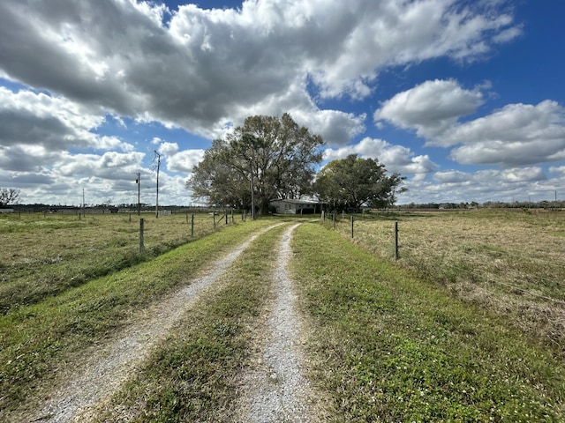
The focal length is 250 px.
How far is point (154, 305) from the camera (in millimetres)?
5719

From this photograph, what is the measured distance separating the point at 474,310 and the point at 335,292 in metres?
3.12

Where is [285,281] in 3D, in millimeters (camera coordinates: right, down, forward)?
(91, 2074, 7410)

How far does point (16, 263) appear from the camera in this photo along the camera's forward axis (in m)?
9.01

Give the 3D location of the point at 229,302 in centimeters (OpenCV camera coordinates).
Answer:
(-120, 209, 573)

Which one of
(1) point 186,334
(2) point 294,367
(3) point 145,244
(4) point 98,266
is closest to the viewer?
(2) point 294,367

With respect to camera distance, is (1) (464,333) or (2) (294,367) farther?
(1) (464,333)

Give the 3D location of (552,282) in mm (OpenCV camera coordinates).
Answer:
(7286, 1920, 6773)

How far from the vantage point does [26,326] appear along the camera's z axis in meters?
4.71

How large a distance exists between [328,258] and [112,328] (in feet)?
23.9

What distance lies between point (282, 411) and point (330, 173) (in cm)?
5884

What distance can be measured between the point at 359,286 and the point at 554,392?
3.85 m

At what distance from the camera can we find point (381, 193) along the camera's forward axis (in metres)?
50.3

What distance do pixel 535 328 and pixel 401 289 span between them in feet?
8.62

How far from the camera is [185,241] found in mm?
14383

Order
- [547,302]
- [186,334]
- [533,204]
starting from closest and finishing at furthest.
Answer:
[186,334], [547,302], [533,204]

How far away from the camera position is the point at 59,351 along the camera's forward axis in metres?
3.89

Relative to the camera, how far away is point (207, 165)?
46.3m

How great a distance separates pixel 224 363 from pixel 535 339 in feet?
17.9

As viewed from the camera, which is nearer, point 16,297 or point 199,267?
point 16,297

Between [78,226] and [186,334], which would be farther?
[78,226]

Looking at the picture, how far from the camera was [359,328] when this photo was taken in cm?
461

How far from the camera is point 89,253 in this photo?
10969 mm
